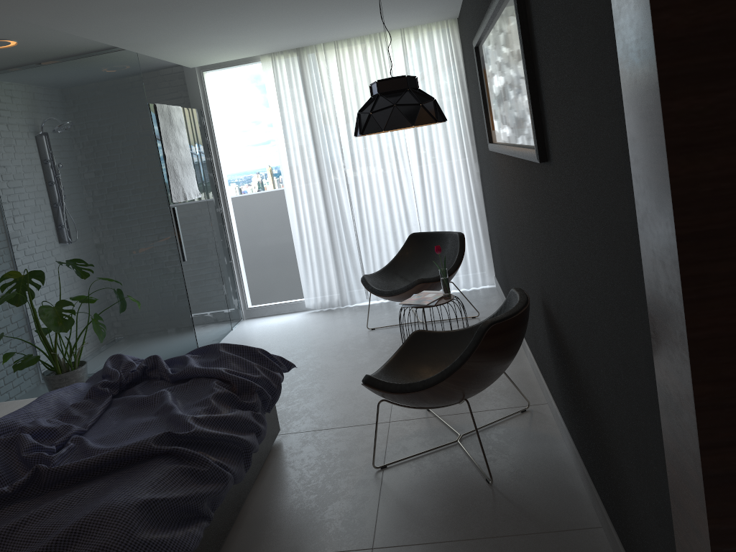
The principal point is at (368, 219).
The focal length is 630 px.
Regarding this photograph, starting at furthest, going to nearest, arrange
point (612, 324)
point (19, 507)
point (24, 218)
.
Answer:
1. point (24, 218)
2. point (19, 507)
3. point (612, 324)

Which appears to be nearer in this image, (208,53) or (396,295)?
(396,295)

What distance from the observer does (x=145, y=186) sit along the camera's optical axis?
5.01 metres

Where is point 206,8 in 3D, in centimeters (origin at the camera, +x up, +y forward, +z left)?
(128, 387, 98)

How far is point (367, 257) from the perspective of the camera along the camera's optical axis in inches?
238

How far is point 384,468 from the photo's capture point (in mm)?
2982

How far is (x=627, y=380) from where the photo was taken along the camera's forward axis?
1669mm

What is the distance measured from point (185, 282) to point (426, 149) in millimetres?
2455

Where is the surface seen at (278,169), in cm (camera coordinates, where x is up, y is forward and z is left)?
(48, 617, 87)

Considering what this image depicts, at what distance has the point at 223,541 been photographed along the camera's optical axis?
8.35 feet

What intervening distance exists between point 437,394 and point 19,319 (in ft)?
13.0

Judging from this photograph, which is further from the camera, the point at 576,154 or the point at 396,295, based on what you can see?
the point at 396,295

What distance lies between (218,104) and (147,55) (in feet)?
3.92

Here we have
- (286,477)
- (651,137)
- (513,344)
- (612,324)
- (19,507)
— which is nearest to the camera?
(651,137)

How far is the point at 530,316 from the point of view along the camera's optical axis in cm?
362

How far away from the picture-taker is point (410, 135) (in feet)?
19.4

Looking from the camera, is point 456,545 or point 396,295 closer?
point 456,545

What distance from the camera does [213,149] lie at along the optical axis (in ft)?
20.2

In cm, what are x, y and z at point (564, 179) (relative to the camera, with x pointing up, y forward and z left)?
(13, 208, -64)

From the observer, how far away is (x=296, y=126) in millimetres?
5931

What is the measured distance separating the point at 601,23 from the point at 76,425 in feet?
8.60

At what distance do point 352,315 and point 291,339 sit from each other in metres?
0.69

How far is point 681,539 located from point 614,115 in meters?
0.96
